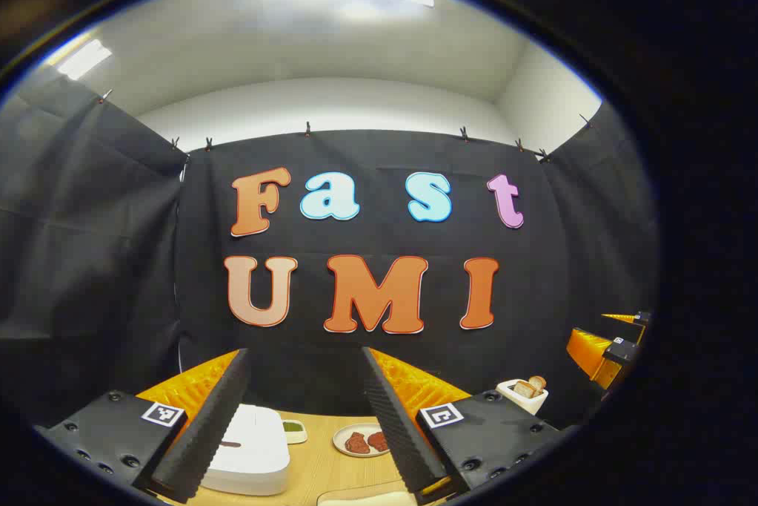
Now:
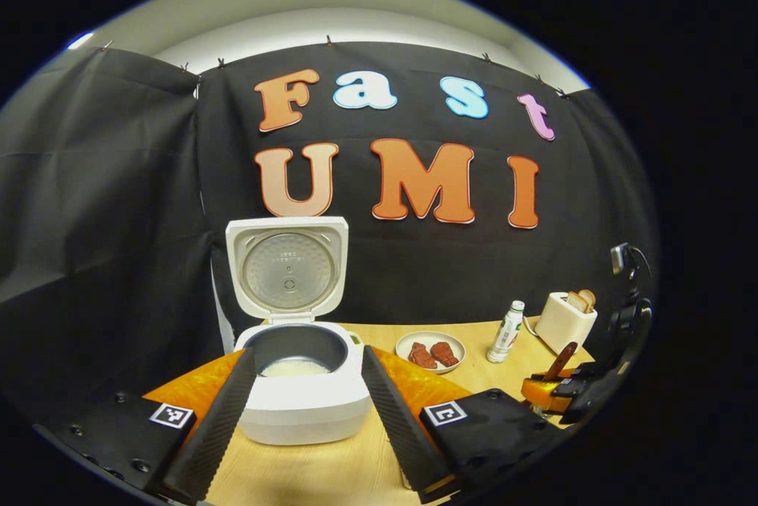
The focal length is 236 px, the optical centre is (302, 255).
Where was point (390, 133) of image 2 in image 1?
[348, 246]
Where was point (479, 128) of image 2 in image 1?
[438, 233]
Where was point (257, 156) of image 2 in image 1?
[226, 261]
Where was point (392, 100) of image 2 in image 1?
[354, 209]
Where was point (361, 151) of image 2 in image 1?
[318, 267]
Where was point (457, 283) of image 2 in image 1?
hidden
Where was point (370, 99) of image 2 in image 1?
[334, 208]
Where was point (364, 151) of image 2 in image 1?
[321, 267]
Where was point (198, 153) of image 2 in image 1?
[177, 244]
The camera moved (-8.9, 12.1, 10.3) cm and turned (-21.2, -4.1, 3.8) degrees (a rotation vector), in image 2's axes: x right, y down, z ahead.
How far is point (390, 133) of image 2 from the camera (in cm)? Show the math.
In image 1: (348, 246)
Lens distortion: too large to triangulate
Depth ≈ 66.4 cm
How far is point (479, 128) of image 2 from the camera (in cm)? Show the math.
In image 1: (438, 233)
Lens distortion: too large to triangulate
Depth ≈ 53.5 cm
